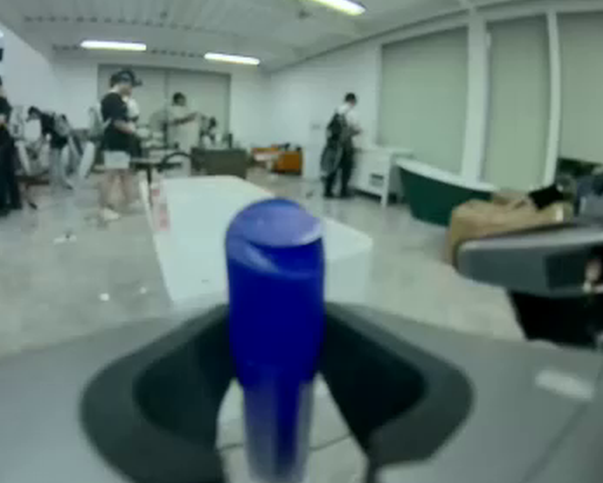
How far back from the lens is the point at column 450, row 120? No need to be exact. Answer in a sentence. -> The z-distance from the camera to the point at column 450, row 120 is 3.2 m.
Which object, the point at column 504, row 131 or the point at column 450, row 322, has more distance to the camera? Answer in a sentence. -> Checking the point at column 504, row 131 against the point at column 450, row 322, the farther from the camera turns out to be the point at column 504, row 131.
What's the camera's distance to the point at column 219, row 9? No need to be exact. Answer in a sentence. -> From the lens, the point at column 219, row 9 is about 2.9 m away.
distance camera the point at column 377, row 92
No need to be exact. Answer in a sentence. -> The point at column 377, row 92 is at a depth of 3.9 m.
